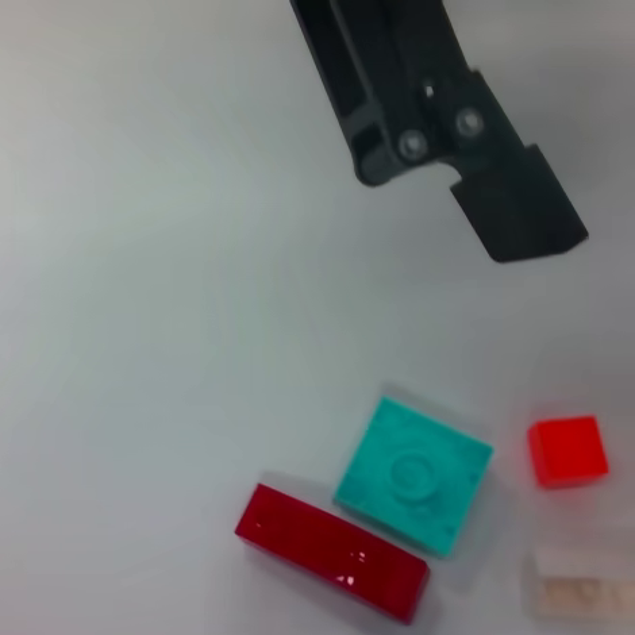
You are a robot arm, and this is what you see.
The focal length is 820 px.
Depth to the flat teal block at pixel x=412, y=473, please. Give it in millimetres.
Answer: The flat teal block at pixel x=412, y=473 sits about 215 millimetres away.
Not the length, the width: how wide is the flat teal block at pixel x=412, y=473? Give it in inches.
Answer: It's about 1.2 inches across.
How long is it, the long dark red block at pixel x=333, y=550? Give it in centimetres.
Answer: It's 4.8 centimetres long.
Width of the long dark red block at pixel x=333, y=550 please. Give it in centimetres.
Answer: It measures about 1.5 centimetres.
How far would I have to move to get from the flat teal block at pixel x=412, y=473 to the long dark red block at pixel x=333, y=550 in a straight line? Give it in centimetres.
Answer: Roughly 2.9 centimetres in a straight line.
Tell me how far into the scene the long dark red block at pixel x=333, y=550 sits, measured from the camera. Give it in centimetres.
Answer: Looks like 21.0 centimetres.
